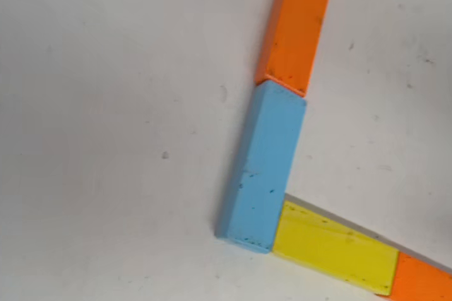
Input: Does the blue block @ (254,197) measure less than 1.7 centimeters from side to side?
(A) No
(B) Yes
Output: A
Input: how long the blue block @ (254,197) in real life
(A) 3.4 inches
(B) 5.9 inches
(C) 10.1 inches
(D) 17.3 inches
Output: A
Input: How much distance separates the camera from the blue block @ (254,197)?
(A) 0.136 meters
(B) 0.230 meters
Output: B
